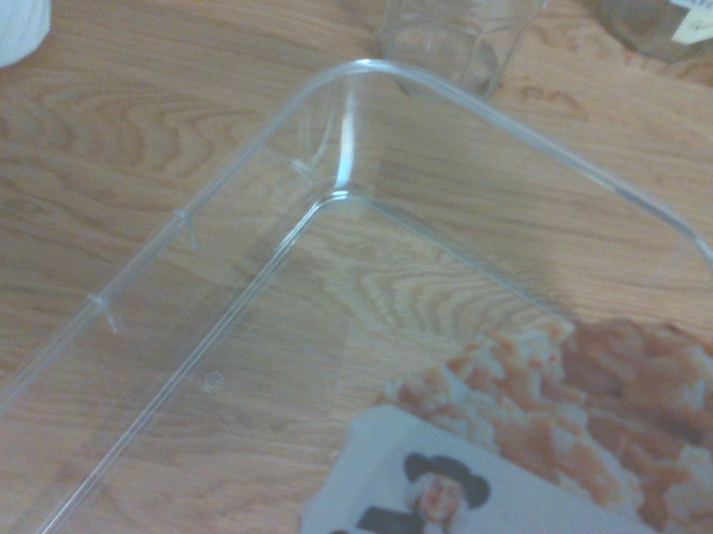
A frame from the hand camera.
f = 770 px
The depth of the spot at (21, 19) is 35.0 centimetres.
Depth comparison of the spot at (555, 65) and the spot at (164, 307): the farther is the spot at (555, 65).
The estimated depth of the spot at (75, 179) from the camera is 33.9 centimetres.
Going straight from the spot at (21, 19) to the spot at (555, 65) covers 26.9 centimetres.
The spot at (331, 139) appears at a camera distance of 36.0 centimetres.
